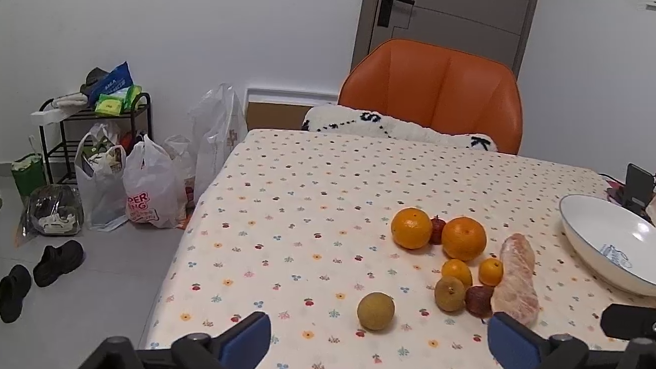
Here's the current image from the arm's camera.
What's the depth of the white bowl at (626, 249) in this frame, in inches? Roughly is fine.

approximately 17 in

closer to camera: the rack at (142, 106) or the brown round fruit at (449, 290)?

the brown round fruit

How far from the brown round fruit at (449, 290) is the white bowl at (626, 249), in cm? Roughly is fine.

approximately 32 cm

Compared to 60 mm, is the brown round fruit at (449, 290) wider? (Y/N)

N

